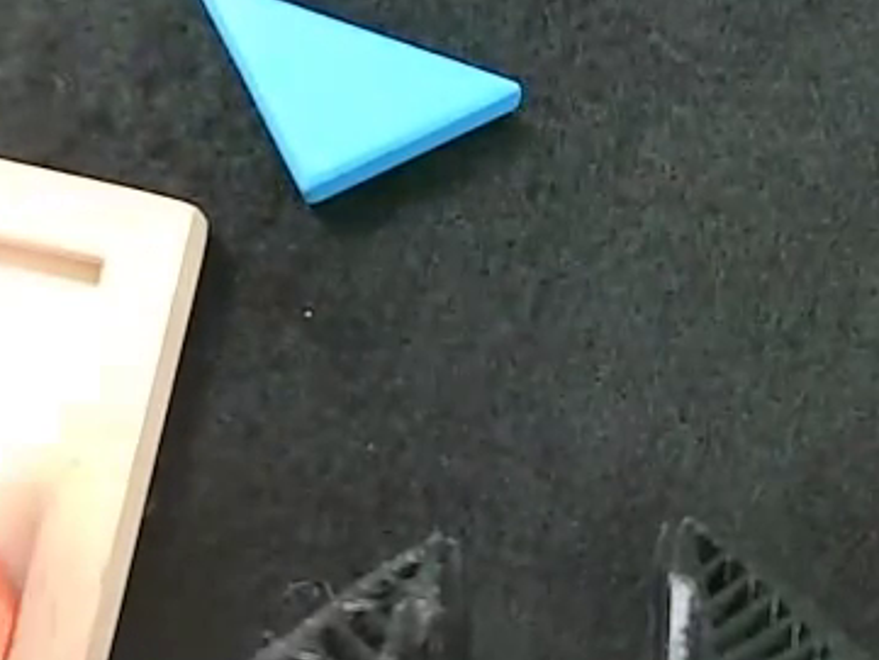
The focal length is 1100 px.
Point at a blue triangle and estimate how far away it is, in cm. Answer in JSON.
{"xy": [359, 91], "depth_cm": 15.4}
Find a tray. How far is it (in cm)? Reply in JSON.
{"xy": [118, 420], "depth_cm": 15.1}
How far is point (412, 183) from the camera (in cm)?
16.2
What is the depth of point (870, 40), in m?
0.171
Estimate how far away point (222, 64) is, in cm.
16.1
